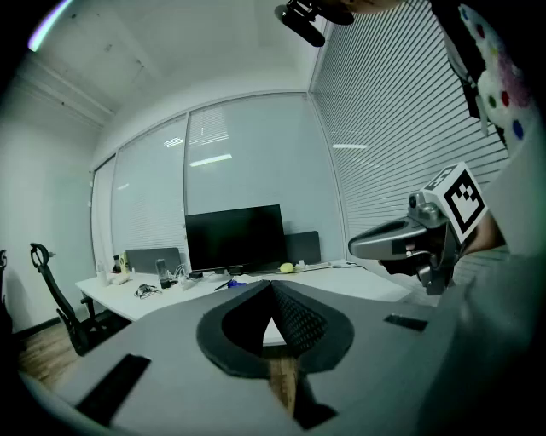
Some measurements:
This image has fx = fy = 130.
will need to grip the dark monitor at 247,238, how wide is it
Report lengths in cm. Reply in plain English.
The physical width of the dark monitor at 247,238 comes out to 34.8 cm.

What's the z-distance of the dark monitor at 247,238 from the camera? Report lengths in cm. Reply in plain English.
From the lens, the dark monitor at 247,238 is about 78.5 cm away.

